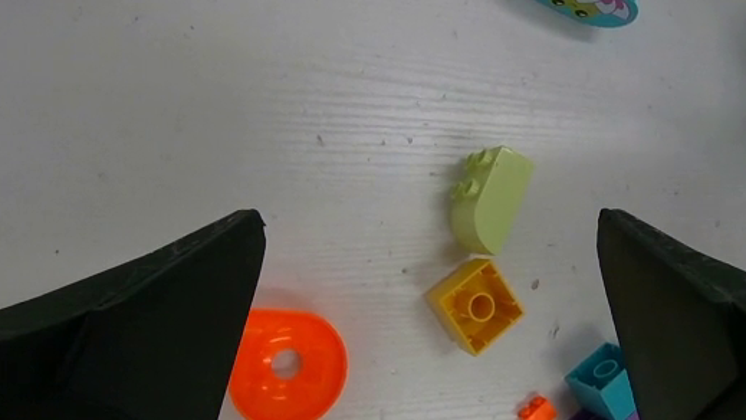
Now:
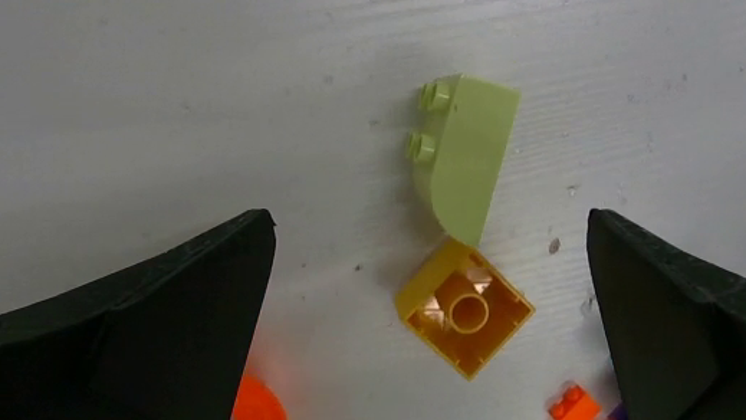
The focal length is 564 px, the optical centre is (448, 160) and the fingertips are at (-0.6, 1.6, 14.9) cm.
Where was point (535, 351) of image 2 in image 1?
[512, 363]
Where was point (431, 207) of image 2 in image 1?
[472, 226]
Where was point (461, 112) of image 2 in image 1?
[500, 168]
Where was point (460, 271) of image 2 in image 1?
[480, 275]
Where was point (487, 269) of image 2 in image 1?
[498, 277]
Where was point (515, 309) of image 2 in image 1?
[512, 310]
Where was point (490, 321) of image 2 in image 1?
[495, 315]
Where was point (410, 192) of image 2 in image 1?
[448, 223]
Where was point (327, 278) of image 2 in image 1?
[382, 273]
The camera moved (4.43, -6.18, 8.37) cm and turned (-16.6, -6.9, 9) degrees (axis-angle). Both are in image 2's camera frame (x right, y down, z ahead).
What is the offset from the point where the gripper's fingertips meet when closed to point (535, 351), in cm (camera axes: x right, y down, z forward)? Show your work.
Match in image 1: (512, 363)
Lens distortion: small
Corrected for the turn = (512, 363) rotated by (16.6, 6.9, -9) degrees = (594, 177)
Parallax in y = 177 − 351 = -174 px
Pixels from centre = 177 − 160 = 17 px
Depth = (focal length × move down − pixels from centre × move ahead) / parallax = (564 × (-6.18) − 17 × 8.37) / (-174) = (-3485.52 − 142.29) / (-174) = -3627.81 / (-174) = 20.8 cm
Right of the camera = (x − centre x) × depth / focal length = (535 − 448) × 20.8 / 564 = 3.2 cm
Down from the camera = (y − centre y) × depth / focal length = (351 − 160) × 20.8 / 564 = 7.0 cm
Offset = (right, down, depth) − fingertips = (3.2, 7.0, 20.8) − (-0.6, 1.6, 14.9) = (3.8, 5.4, 5.9) cm
Between the fingers? no
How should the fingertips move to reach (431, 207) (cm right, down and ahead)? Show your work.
Match in image 1: (472, 226)
Lens distortion: small
Corrected for the turn = (472, 226) rotated by (16.6, 6.9, -9) degrees = (539, 51)
Parallax in y = 51 − 207 = -156 px
Pixels from centre = 51 − 160 = -109 px
Depth = (focal length × move down − pixels from centre × move ahead) / parallax = (564 × (-6.18) − (-109) × 8.37) / (-156) = (-3485.52 − (-912.33)) / (-156) = -2573.19 / (-156) = 16.5 cm
Right of the camera = (x − centre x) × depth / focal length = (431 − 448) × 16.5 / 564 = -0.5 cm
Down from the camera = (y − centre y) × depth / focal length = (207 − 160) × 16.5 / 564 = 1.4 cm
Offset = (right, down, depth) − fingertips = (-0.5, 1.4, 16.5) − (-0.6, 1.6, 14.9) = (0.1, -0.2, 1.6) cm
Between the fingers? maybe
